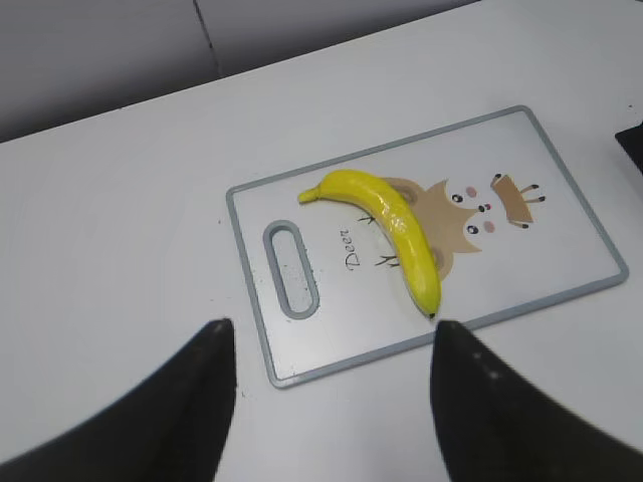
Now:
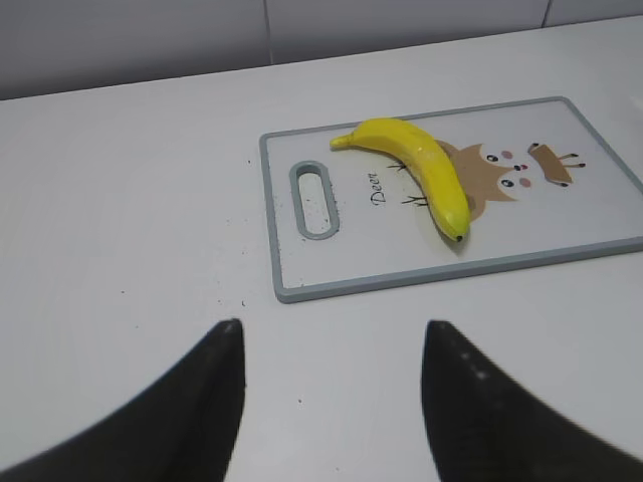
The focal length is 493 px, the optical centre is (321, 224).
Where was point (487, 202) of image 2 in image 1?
[455, 255]
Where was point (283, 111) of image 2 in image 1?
[244, 150]
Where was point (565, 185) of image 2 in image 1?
[526, 226]
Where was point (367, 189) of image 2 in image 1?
[341, 251]
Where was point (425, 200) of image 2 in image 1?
[397, 261]
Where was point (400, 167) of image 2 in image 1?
[369, 219]
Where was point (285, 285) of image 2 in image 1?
[278, 375]
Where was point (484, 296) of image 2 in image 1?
hidden
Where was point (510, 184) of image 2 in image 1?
[475, 230]
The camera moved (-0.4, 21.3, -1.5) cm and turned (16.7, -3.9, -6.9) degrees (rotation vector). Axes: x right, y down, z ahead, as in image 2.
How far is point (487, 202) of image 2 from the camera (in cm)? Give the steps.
In image 1: (455, 255)
Lens distortion: small
With the camera's turn undone = (455, 255) rotated by (-16.7, 3.9, 6.9) degrees = (488, 429)
Parallax in y = 429 - 202 = 227 px
Pixels from centre = 429 - 224 = 205 px
Depth = (focal length × move down - pixels from centre × move ahead) / parallax = (493 × 21.3 - 205 × (-1.5)) / 227 = (10500.9 - (-307.5)) / 227 = 10808.4 / 227 = 47.6 cm
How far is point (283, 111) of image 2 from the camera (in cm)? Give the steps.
In image 1: (244, 150)
Lens distortion: small
With the camera's turn undone = (244, 150) rotated by (-16.7, 3.9, 6.9) degrees = (279, 288)
Parallax in y = 288 - 111 = 177 px
Pixels from centre = 288 - 224 = 64 px
Depth = (focal length × move down - pixels from centre × move ahead) / parallax = (493 × 21.3 - 64 × (-1.5)) / 177 = (10500.9 - (-96)) / 177 = 10596.9 / 177 = 59.9 cm
